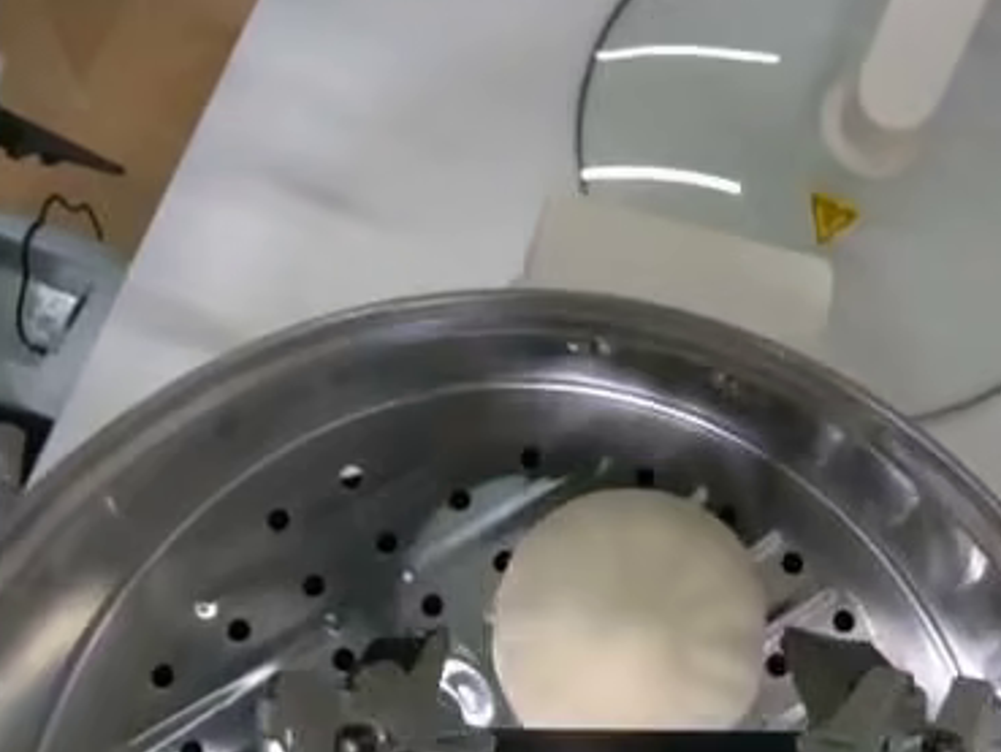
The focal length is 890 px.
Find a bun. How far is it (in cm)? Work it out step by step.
Pixel: (622, 620)
Opposite edges: (492, 609), (766, 609)
Size in pixels = 766 - 492 = 274 px
Real size ~ 7.6 cm
Distance from the camera = focal length * real size / size in pixels = 890 * 7.6 / 274 = 24.7 cm
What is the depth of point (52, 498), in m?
0.20
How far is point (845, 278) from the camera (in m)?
0.45
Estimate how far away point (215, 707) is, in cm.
25.6
